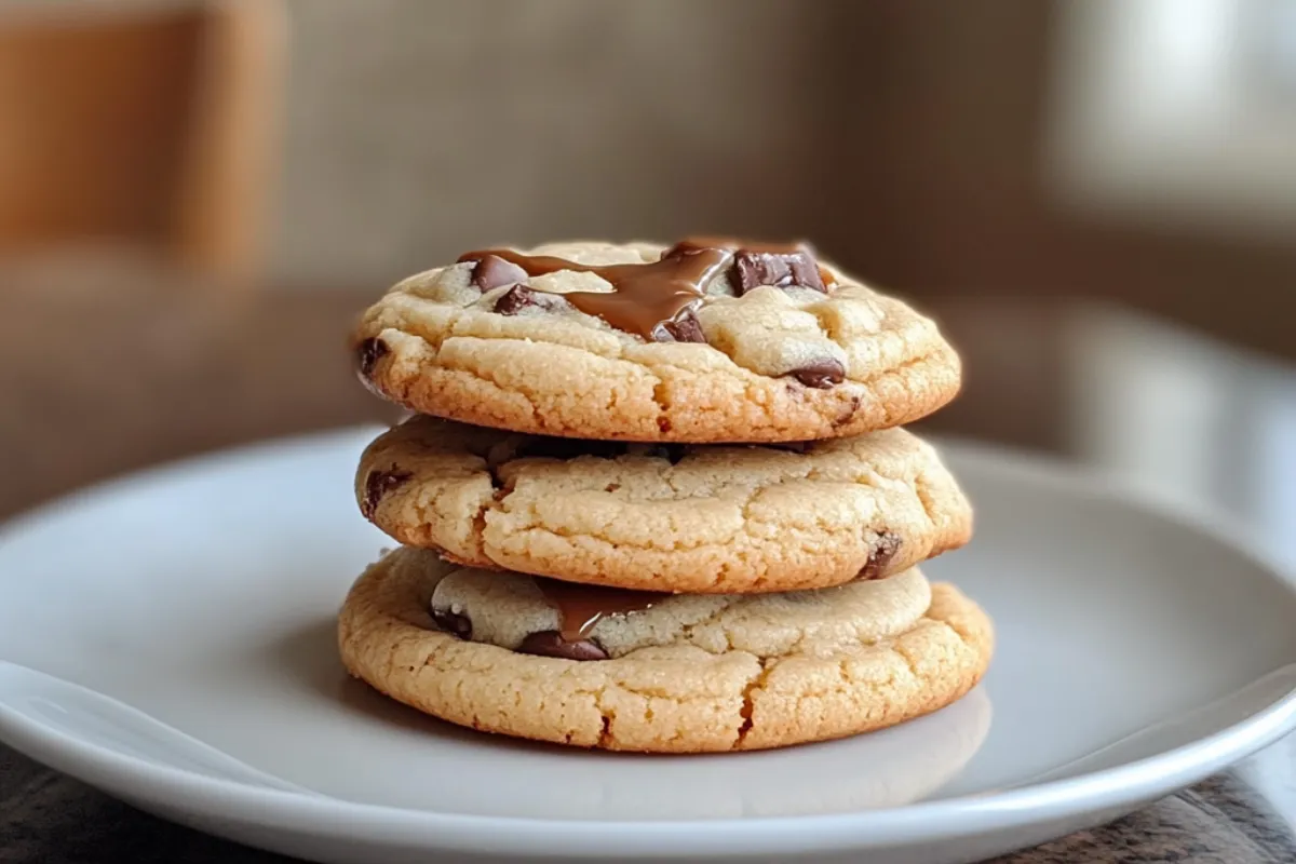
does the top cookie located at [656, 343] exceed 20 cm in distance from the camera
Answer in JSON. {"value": true}
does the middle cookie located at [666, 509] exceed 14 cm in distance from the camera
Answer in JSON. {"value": true}
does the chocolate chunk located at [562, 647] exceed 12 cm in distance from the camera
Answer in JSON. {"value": true}
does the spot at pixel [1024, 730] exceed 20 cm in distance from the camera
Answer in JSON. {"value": true}
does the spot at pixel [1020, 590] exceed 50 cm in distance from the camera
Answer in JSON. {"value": false}
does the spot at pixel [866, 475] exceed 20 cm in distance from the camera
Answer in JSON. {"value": true}
